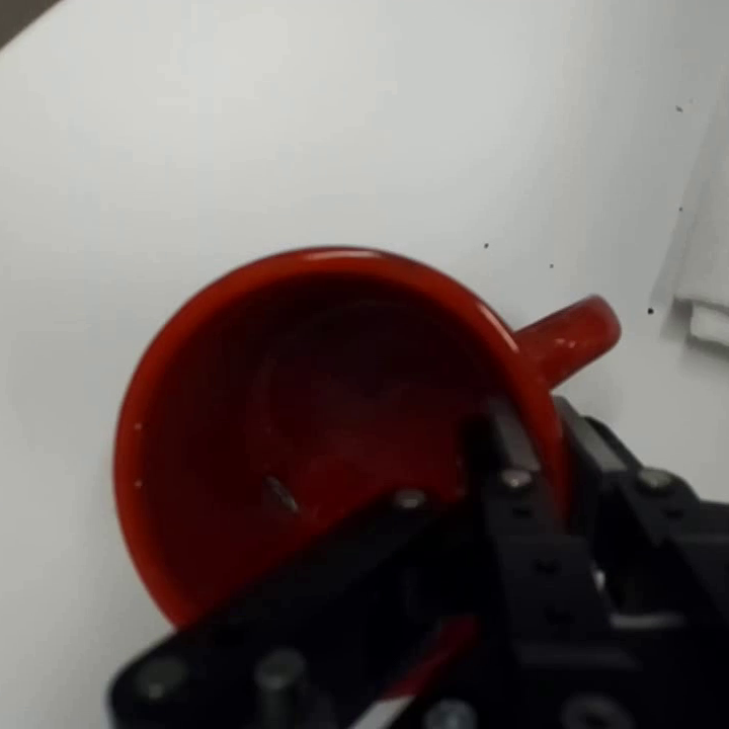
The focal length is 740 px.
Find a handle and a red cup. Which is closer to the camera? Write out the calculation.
Handle: pixel (574, 335), depth: about 18.4 cm
Red cup: pixel (317, 373), depth: about 21.1 cm
Comparison: 18.4 < 21.1
Answer: handle
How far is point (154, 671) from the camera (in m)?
0.086
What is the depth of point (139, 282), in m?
0.238
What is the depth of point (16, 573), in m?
0.240
